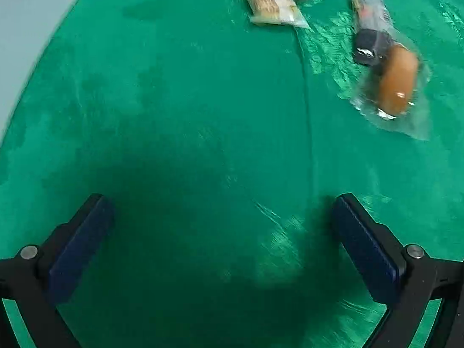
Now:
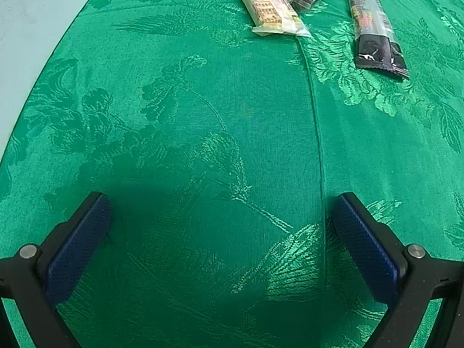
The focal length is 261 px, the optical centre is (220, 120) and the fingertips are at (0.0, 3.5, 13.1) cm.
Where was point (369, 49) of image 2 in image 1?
[369, 44]
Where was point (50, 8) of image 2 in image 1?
out of view
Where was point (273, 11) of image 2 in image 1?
[271, 1]
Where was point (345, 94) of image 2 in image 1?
[340, 87]
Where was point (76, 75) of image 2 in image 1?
[74, 61]
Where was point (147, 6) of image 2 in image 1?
out of view
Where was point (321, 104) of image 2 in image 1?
[314, 96]
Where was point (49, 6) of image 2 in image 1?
out of view
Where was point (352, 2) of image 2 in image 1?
out of view
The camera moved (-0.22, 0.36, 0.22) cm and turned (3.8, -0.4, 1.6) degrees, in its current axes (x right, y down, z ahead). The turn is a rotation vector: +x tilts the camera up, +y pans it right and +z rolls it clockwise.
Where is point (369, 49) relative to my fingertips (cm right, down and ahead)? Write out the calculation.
Match in image 1: (369, 44)
Lens distortion: too large to triangulate
Depth: about 16.6 cm
Right of the camera: about 11.1 cm
Down from the camera: about -5.3 cm
From the fingertips = (right, down, depth) - fingertips = (11.1, -5.3, 16.6) - (0.0, 3.5, 13.1) = (11.1, -8.8, 3.5) cm
Between the fingers? no
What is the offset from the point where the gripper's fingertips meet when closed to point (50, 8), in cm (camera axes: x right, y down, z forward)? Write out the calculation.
Match in image 1: out of view, so can't triangulate
Depth: about 16.7 cm
Right of the camera: about -14.0 cm
Down from the camera: about -9.2 cm
From the fingertips = (right, down, depth) - fingertips = (-14.0, -9.2, 16.7) - (0.0, 3.5, 13.1) = (-14.0, -12.7, 3.6) cm
Between the fingers? no
